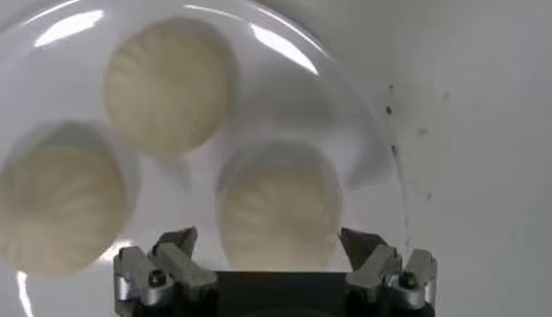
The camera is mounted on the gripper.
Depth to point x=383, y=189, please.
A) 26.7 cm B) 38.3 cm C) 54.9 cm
A)
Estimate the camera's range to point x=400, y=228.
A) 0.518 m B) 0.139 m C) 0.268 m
C)
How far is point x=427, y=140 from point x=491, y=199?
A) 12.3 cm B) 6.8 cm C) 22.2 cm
B)
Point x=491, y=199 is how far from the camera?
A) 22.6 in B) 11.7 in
B)
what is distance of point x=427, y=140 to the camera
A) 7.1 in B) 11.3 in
B)
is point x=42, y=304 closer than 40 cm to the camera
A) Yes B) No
A)
